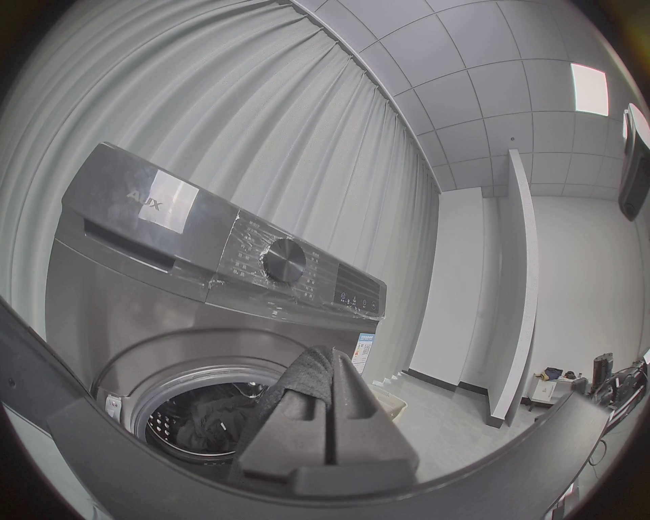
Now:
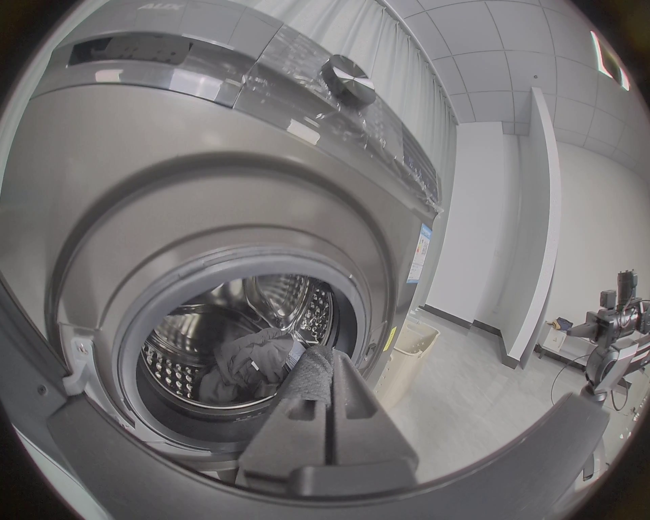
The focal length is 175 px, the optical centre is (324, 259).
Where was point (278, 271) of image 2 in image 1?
[235, 381]
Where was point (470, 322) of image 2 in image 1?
[455, 384]
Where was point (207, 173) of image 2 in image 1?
[195, 334]
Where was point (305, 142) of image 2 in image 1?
[250, 314]
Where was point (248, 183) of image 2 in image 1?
[218, 338]
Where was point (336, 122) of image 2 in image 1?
[272, 295]
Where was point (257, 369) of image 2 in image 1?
[225, 429]
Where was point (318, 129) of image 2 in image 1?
[259, 303]
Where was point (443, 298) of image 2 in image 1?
[427, 363]
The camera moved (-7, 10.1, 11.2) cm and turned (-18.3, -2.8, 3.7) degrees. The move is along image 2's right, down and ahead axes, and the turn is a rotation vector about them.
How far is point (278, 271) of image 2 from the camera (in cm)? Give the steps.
Match in image 1: (235, 381)
Lens distortion: too large to triangulate
Estimated depth ≈ 14.6 cm
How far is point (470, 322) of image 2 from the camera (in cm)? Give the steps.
Match in image 1: (455, 384)
Lens distortion: too large to triangulate
Estimated depth ≈ 172.2 cm
